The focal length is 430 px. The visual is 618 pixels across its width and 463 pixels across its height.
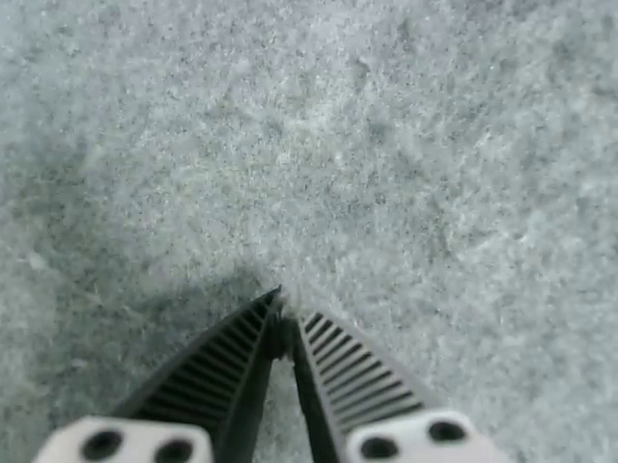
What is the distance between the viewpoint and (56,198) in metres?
0.148

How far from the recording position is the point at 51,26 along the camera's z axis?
0.509 feet

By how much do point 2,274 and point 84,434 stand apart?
0.104 metres

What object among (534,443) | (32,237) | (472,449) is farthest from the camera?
(32,237)

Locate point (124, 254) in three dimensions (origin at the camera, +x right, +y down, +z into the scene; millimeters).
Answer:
(-60, 8, 143)

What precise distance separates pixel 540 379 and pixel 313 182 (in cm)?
8.5

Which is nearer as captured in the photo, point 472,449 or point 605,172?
point 472,449

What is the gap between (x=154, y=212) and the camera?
0.467 feet

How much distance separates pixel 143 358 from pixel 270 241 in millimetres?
56

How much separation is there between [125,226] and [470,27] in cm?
12.4

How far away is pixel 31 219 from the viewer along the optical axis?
0.149 metres

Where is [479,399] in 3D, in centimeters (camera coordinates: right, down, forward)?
(4.8, 4.8, 12.3)

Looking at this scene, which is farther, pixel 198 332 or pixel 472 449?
pixel 198 332

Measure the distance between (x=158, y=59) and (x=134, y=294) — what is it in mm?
79

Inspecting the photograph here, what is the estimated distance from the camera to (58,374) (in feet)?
0.470

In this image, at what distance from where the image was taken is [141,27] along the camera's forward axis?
149mm

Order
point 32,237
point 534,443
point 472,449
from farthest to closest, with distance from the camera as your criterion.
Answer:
point 32,237 > point 534,443 > point 472,449

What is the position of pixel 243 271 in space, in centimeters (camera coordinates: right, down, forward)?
(-2.0, 1.3, 13.6)

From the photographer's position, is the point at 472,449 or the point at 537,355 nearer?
the point at 472,449

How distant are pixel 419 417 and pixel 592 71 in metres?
0.109

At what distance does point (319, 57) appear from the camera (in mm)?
137

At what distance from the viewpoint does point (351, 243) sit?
131 mm

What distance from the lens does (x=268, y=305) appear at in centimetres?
12.4
